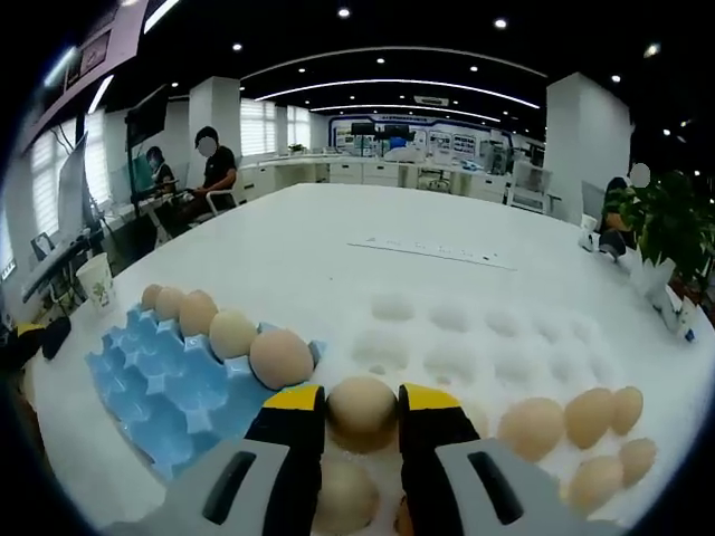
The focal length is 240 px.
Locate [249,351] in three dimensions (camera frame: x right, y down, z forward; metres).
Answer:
(-0.078, 0.052, 0.146)

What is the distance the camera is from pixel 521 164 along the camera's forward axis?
7.053ft

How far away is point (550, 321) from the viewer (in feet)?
0.59

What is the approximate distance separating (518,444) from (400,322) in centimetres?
13.0

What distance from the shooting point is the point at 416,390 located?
0.315 feet

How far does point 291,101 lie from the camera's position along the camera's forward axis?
16.179 ft

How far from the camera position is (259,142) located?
4.78 meters

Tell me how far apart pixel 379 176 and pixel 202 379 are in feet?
8.49

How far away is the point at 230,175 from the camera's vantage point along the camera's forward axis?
165.8 cm

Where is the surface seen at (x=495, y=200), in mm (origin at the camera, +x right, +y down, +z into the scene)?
(1455, -835, 2176)

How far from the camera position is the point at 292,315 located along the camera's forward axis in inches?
9.39

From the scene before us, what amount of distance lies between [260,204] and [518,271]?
0.70 metres

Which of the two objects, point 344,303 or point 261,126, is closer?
point 344,303

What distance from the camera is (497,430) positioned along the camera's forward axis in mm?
98

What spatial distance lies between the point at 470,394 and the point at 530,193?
2.83 metres

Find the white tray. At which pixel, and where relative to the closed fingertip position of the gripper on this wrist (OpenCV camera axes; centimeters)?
(482, 335), offset (8.7, -0.8, 4.3)

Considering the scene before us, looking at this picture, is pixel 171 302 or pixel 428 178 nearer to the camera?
pixel 171 302

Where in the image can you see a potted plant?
[660,230]

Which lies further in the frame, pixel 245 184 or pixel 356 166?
pixel 245 184
